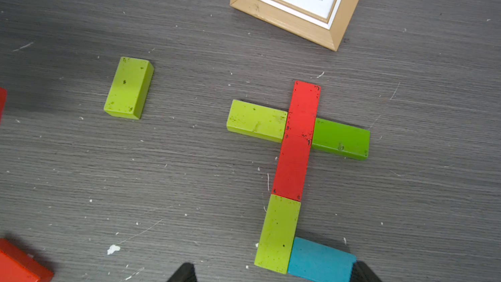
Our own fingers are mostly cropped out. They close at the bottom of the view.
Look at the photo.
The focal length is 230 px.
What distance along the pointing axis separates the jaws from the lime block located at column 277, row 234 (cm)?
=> about 8.4 centimeters
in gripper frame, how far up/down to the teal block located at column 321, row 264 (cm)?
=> 8.8 centimeters down
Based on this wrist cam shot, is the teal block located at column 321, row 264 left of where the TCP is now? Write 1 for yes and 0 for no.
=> 0
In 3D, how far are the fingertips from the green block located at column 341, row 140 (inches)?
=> about 6.2 inches
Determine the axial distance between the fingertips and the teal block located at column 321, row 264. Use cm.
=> about 7.1 centimeters
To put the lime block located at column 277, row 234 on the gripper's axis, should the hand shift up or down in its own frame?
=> down
